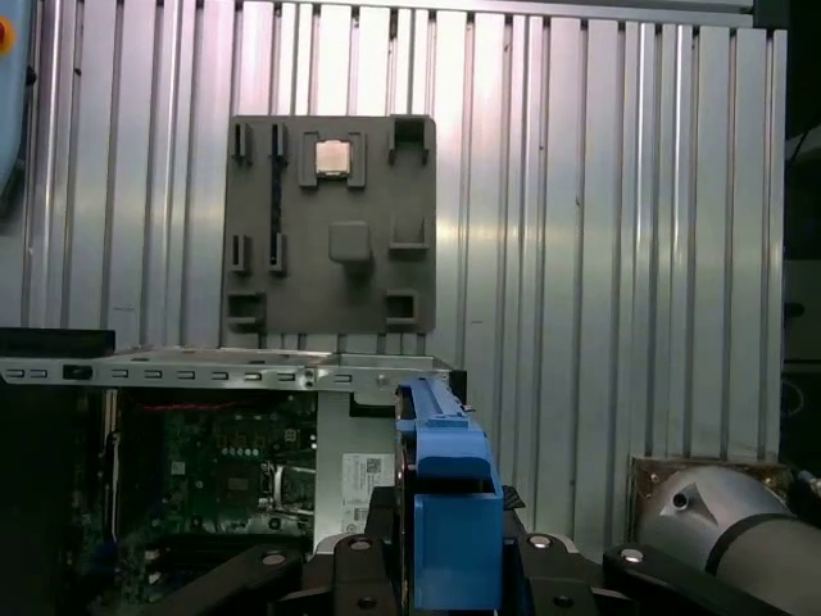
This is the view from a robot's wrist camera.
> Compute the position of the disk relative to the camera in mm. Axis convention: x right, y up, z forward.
[10, -43, 121]
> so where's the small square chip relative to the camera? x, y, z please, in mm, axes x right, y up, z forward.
[-72, 154, 499]
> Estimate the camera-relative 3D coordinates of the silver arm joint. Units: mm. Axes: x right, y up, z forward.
[273, -181, 441]
